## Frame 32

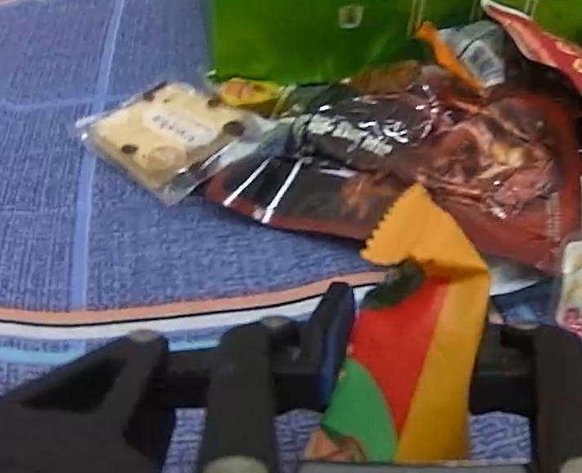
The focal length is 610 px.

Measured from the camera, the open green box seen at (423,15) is 313 mm away.
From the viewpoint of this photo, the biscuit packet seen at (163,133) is 280 mm away.
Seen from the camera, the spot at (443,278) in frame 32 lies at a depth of 116 mm.
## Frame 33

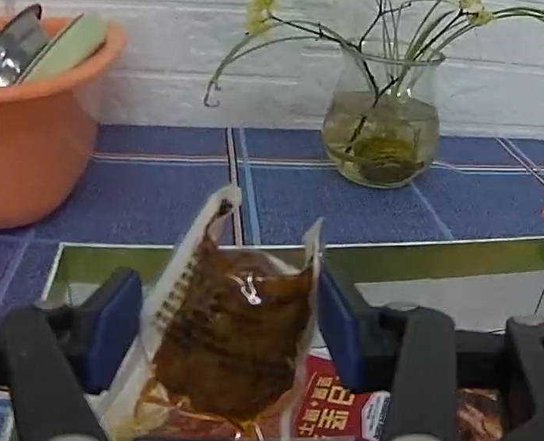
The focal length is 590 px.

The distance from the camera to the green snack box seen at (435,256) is 309 mm.
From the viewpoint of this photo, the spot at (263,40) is 594 mm away.
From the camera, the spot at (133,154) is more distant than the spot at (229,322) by 410 mm.
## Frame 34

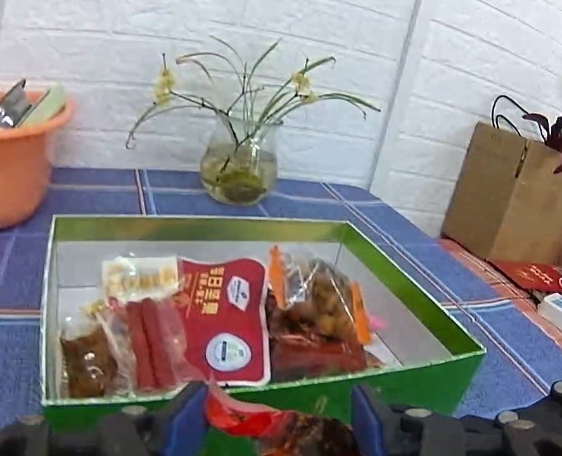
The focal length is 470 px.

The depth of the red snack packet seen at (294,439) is 140 mm.
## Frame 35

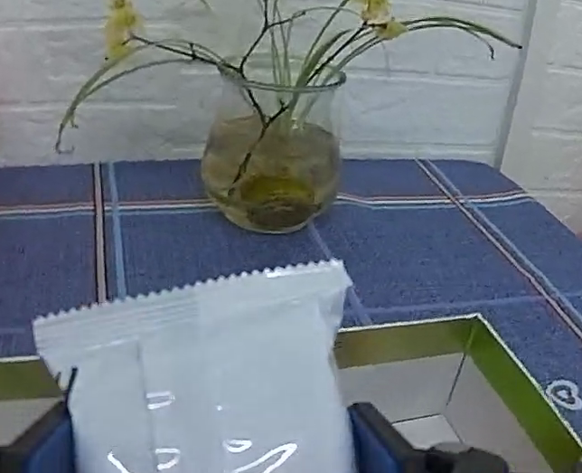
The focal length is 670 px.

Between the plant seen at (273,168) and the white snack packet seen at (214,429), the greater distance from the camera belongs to the plant.
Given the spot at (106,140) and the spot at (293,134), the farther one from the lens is the spot at (106,140).
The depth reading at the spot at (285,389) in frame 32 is 102 mm.
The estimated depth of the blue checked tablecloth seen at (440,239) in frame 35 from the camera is 550 mm.
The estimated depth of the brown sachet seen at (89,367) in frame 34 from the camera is 257 mm.
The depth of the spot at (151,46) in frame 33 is 588 mm.
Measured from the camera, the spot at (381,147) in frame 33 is 516 mm away.
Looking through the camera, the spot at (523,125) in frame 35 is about 708 mm away.
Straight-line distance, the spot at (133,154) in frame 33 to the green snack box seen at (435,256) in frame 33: 343 mm.
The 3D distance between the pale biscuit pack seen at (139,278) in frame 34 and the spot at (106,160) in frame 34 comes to 452 mm.
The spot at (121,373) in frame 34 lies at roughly 261 mm from the camera.
